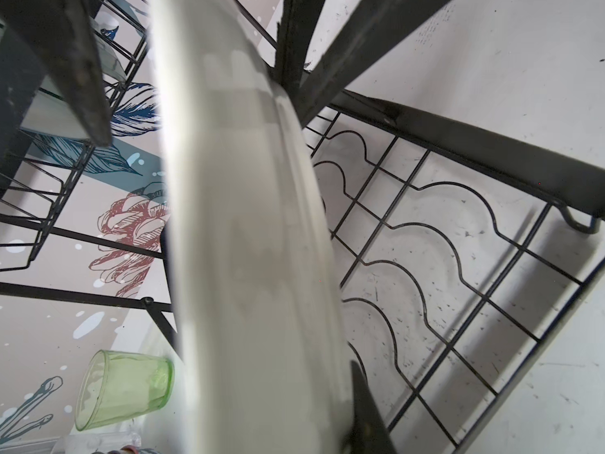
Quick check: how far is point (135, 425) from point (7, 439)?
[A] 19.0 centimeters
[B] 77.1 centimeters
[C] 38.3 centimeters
C
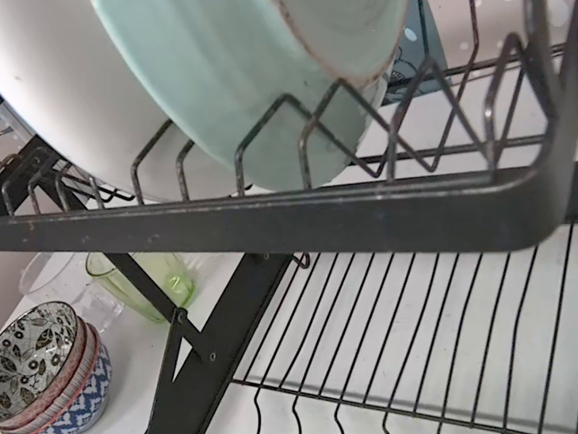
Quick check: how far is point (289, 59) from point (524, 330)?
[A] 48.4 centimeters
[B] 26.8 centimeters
B
